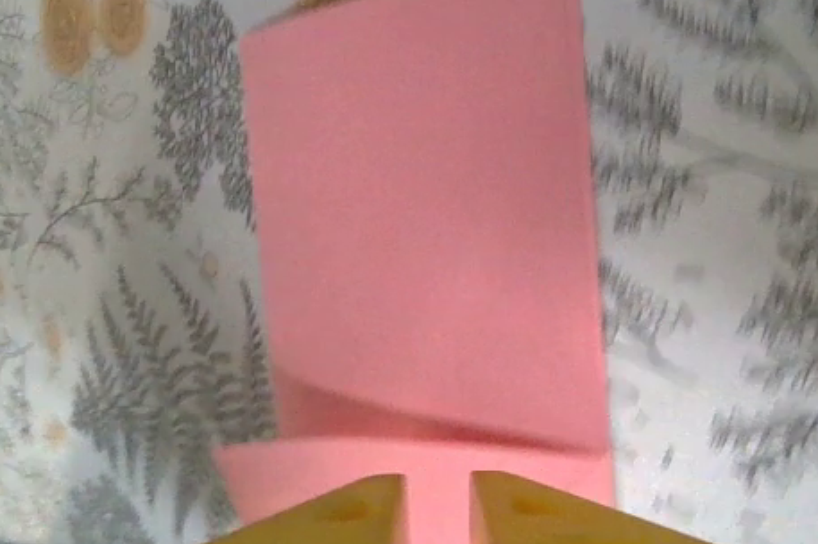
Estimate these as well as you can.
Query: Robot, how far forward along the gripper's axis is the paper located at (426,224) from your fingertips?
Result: Roughly 7.7 centimeters ahead of the tips.
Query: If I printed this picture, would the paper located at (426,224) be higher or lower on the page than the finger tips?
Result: In the picture, the paper located at (426,224) appears higher than the finger tips.
